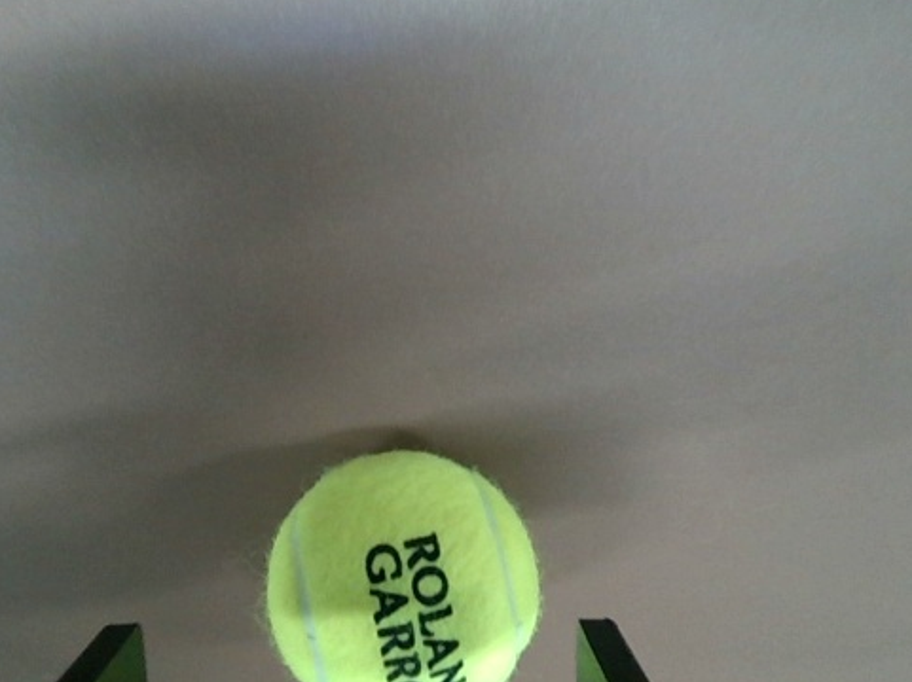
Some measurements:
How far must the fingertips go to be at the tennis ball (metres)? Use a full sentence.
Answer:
The distance separating the tennis ball from the fingertips is 0.016 meters.
